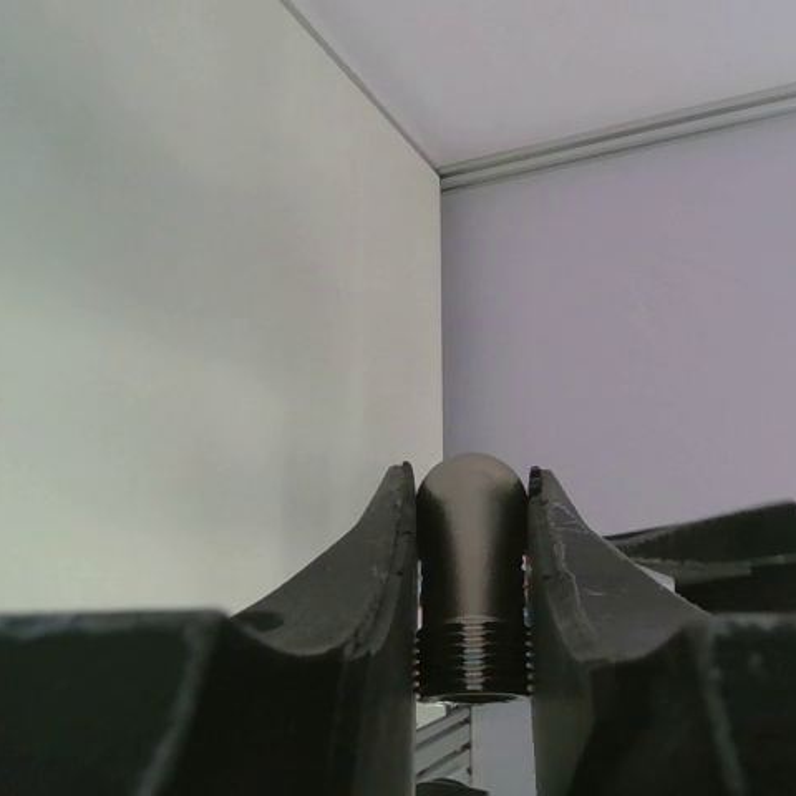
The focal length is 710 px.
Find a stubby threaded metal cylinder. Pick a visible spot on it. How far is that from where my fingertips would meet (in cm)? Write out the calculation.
Where the fingertips would meet: pixel (478, 485), depth ≈ 14.9 cm
Stubby threaded metal cylinder: pixel (470, 642), depth ≈ 11.5 cm
Forward = object depth − fingertip depth = 11.5 − 14.9 = -3.4 cm
Right of the fingertips ≈ -0.1 cm
Down from the fingertips ≈ 2.1 cm
Straight-line distance = √(forward² + right² + down²) = √((-3.4)² + (-0.1)² + 2.1²) = 4.0 cm
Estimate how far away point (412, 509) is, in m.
0.119
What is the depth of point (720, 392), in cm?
86.7
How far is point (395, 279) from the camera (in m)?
0.846
